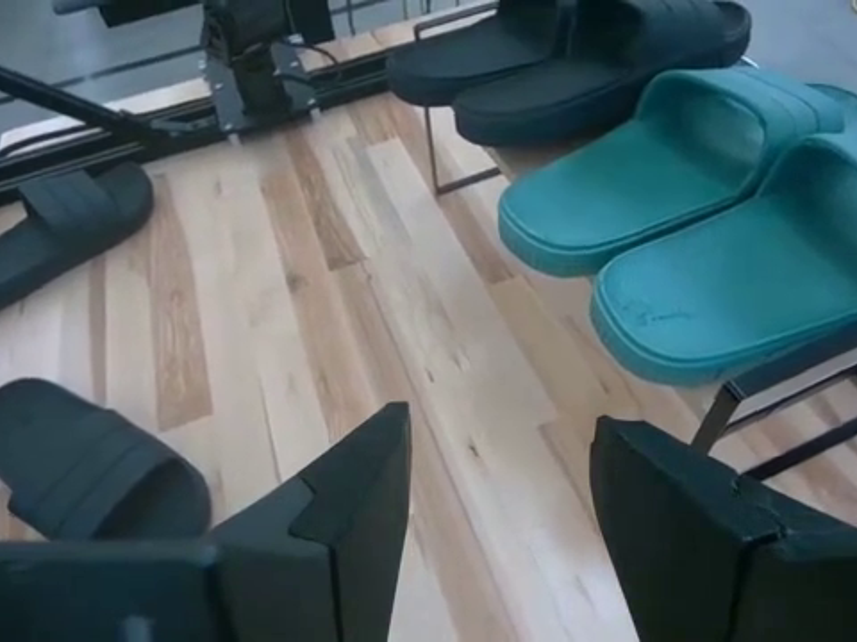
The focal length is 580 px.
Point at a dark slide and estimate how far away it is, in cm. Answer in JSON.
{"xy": [572, 97], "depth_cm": 41.5}
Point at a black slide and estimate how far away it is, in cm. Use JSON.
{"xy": [88, 211], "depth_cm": 60.6}
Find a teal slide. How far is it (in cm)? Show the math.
Position in the image: (682, 161)
Opposite edges: (507, 245), (799, 82)
Apparent span = √((799 - 507)² + (245 - 82)²) = 334 px
Physical span ≈ 20.3 cm
Distance = focal length · physical span / apparent span = 580 · 20.3 / 334 = 35.3 cm
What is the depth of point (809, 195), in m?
0.324
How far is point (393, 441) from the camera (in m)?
0.087
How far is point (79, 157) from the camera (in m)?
0.726
